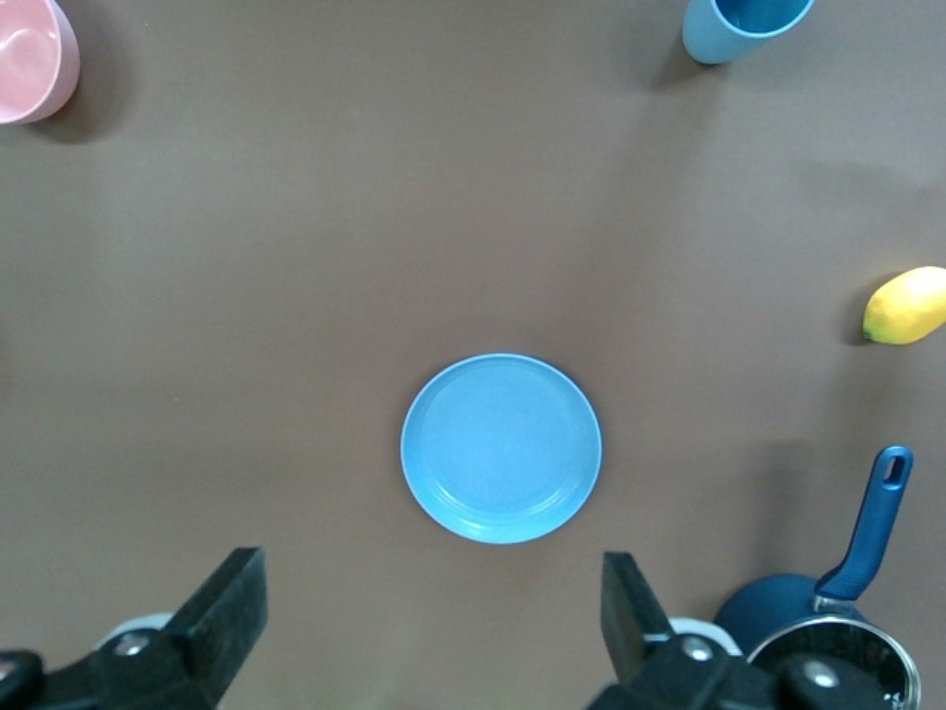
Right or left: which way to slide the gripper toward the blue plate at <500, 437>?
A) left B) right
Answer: B
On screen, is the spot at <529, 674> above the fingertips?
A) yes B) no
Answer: B
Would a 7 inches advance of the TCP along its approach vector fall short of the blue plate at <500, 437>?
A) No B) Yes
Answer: B
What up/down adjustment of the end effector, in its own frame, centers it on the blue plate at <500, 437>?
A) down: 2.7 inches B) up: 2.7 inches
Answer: A
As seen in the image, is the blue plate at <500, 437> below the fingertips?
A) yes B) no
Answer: B
